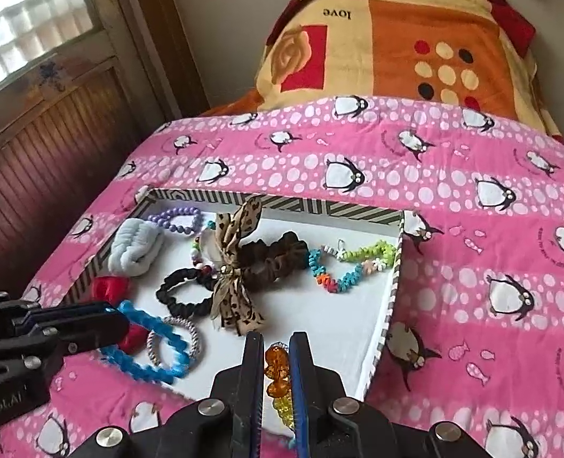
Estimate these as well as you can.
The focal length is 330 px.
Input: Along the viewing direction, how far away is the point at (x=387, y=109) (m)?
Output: Around 0.447 m.
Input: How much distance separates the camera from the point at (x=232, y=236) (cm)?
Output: 32.7 cm, roughly.
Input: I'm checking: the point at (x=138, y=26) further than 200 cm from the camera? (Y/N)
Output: N.
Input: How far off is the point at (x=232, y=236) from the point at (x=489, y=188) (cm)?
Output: About 30.6 cm.
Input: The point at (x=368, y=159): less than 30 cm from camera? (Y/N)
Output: N.
